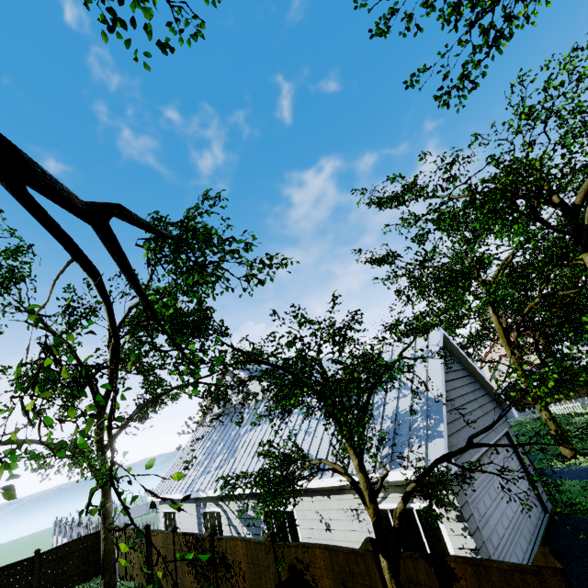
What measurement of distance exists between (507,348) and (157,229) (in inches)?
777

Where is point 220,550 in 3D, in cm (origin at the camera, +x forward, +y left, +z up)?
(944, 237, -824)

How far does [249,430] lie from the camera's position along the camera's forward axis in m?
14.4

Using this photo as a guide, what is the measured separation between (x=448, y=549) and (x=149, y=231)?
28.5 ft

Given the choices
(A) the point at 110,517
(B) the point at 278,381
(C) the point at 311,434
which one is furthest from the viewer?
(A) the point at 110,517

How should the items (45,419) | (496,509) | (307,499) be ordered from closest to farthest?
(45,419) < (496,509) < (307,499)

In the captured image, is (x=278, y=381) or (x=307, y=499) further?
(x=307, y=499)

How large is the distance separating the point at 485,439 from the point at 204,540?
985 centimetres

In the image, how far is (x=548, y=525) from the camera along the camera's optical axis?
8.84 metres

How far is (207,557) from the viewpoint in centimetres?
313

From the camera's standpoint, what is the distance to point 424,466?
6.54 m

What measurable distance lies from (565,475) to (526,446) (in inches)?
250

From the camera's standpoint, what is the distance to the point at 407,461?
6879 millimetres

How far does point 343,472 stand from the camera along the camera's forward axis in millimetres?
6289

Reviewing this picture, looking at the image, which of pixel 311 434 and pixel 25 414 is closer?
pixel 25 414

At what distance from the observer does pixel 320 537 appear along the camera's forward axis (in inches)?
350

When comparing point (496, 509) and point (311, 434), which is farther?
point (311, 434)

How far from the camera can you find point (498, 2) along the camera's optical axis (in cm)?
707

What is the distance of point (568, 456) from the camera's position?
48.5 feet

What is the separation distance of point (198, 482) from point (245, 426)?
3221mm

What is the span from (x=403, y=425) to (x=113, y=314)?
758cm

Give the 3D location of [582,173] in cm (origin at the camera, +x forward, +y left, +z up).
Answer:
(1510, -1479, 621)

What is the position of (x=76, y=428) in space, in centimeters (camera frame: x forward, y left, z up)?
(354, 261, -162)
